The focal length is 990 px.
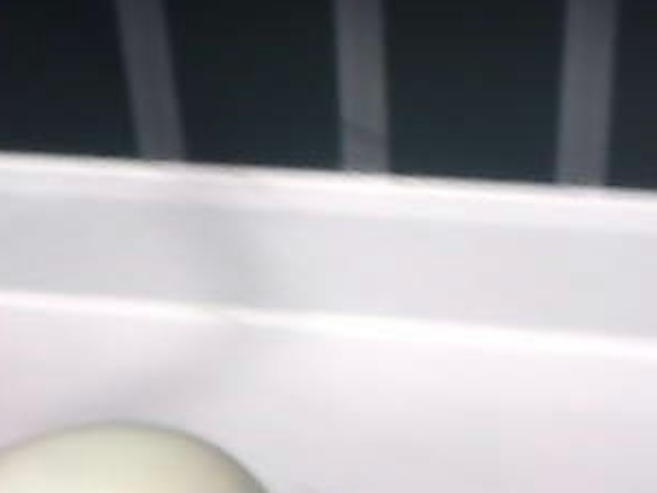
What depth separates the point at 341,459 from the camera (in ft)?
1.067

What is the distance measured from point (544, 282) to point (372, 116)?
0.284ft

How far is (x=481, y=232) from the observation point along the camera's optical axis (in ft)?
1.155

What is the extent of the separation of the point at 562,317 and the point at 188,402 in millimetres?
137

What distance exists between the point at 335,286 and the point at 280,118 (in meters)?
0.067

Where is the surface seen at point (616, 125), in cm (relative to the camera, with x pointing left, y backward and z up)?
(-10.0, -33.9, 4.2)

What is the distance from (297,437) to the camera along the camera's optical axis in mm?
335

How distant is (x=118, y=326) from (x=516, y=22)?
0.189 m

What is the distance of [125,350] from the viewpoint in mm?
377

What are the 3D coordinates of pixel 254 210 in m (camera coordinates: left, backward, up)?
(0.027, -0.366, 0.013)

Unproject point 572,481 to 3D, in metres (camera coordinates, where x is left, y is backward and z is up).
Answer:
(-0.076, -0.313, -0.073)

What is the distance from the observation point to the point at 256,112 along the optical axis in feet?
1.176

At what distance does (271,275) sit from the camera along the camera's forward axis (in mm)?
378

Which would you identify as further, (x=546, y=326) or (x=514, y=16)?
(x=546, y=326)

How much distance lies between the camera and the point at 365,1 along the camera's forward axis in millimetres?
330

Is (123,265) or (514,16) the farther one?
(123,265)

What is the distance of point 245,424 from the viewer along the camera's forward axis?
341 mm

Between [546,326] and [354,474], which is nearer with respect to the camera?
[354,474]

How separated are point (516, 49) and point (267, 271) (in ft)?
0.409

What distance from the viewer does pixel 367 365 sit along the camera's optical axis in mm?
364
